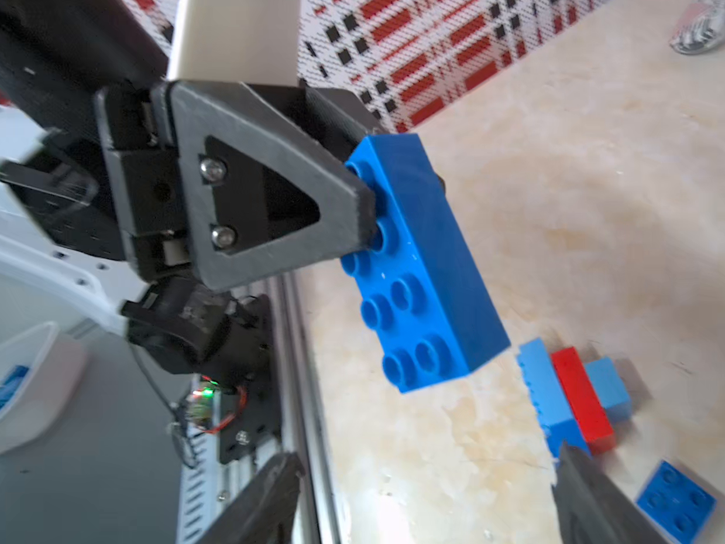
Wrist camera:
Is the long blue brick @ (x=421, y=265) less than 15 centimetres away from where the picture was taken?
yes
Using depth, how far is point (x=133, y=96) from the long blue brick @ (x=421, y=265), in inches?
4 inches
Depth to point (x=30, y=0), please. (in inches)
7 inches
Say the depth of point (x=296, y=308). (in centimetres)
52 centimetres
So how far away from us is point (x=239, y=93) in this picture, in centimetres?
13 centimetres
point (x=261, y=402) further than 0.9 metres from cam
no
